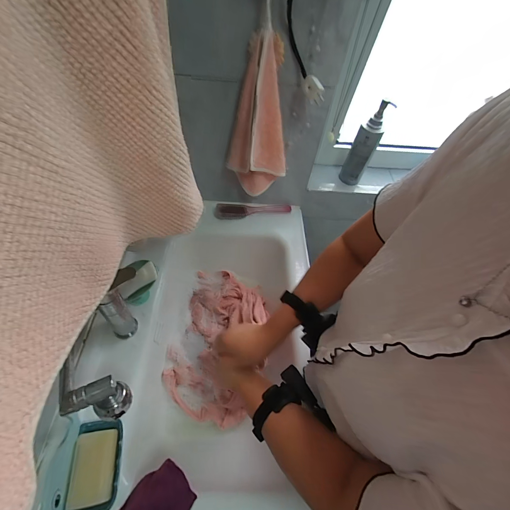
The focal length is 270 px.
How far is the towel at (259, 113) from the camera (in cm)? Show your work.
Opposite edges: (256, 32), (256, 196)
Actual size ≈ 37.4 cm
Size in the image = 196 − 32 = 164 px
Distance from the camera = focal length × actual size ÷ size in the image = 270 × 37.4 ÷ 164 = 61.6 cm
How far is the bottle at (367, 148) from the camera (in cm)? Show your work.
Opposite edges: (385, 100), (346, 184)
Actual size ≈ 25.8 cm
Size in the image = √((385 − 346)² + (184 − 100)²) = 93 px
Distance from the camera = focal length × actual size ÷ size in the image = 270 × 25.8 ÷ 93 = 74.9 cm
